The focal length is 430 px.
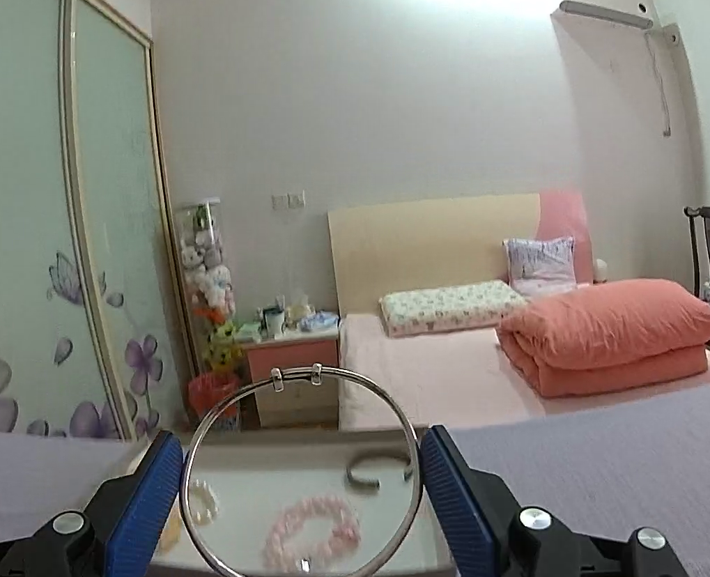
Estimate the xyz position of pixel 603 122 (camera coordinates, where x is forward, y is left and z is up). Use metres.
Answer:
(2.179, -1.542, 1.032)

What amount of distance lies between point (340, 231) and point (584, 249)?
1374 millimetres

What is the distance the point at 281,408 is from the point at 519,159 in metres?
1.848

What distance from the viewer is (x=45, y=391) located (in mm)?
1095

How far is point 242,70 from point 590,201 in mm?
2116

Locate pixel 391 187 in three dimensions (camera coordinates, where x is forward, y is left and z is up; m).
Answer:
(2.243, -0.201, 0.534)

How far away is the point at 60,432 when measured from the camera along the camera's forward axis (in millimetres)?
1123

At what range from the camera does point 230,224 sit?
2.261 m

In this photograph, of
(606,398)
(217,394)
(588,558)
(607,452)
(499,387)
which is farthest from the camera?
(217,394)

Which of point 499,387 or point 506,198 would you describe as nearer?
point 499,387

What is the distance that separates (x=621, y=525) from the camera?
0.854 feet

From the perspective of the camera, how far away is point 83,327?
1367 millimetres

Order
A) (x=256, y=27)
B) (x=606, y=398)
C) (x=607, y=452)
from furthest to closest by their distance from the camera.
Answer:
(x=256, y=27) > (x=606, y=398) > (x=607, y=452)

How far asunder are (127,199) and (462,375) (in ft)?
5.365

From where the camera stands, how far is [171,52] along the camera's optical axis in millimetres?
2112

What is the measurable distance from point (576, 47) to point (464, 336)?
198.3 cm

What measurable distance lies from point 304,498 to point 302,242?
1981mm

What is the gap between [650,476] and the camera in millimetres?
311

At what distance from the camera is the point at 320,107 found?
2.181 meters

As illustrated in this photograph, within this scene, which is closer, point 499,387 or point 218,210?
point 499,387

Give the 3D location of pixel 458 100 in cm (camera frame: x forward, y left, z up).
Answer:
(217.5, -59.0, 103.5)

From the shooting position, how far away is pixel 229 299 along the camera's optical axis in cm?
216.9
